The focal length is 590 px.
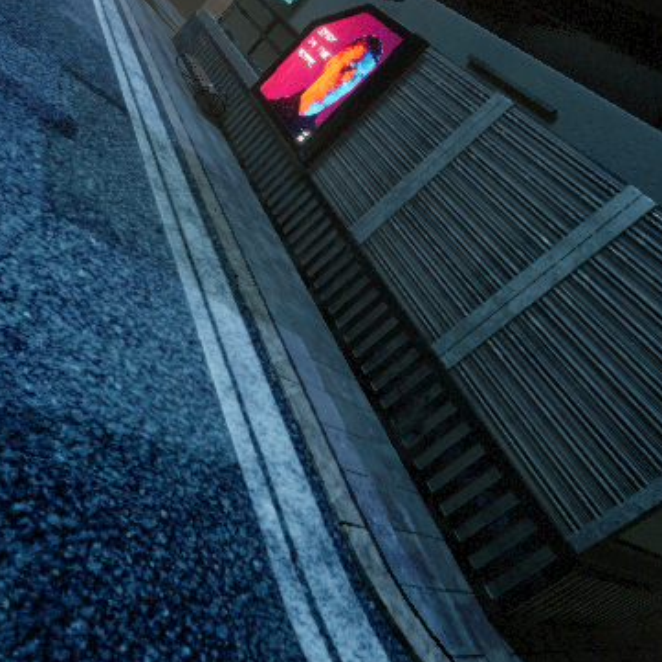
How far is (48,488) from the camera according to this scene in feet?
7.71

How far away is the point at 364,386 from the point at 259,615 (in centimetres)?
331

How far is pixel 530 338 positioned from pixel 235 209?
3.61m

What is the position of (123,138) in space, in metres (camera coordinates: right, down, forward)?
(-2.15, -2.00, 5.68)

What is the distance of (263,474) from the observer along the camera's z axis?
369 cm

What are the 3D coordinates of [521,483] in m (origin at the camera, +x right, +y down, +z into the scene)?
(1.44, 1.13, 4.90)

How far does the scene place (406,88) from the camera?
279 inches

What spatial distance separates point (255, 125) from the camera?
8.79 m

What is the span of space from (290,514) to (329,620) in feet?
1.95

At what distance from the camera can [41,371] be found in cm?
271

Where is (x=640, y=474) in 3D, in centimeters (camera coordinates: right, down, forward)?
(211, 95, 447)

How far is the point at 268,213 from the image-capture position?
7.86 m

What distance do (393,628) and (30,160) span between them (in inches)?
152

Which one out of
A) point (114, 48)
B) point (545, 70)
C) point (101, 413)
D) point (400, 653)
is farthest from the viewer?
point (114, 48)

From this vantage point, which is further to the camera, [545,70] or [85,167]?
[545,70]

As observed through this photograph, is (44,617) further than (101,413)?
No

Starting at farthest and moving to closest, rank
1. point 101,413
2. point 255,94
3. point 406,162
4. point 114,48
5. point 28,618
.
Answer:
point 255,94 → point 114,48 → point 406,162 → point 101,413 → point 28,618

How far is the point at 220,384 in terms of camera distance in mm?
3990

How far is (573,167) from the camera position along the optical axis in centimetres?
548

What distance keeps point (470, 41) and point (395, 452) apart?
4.81 metres

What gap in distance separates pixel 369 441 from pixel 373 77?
15.5 feet

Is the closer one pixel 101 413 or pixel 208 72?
pixel 101 413

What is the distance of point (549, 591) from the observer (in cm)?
474
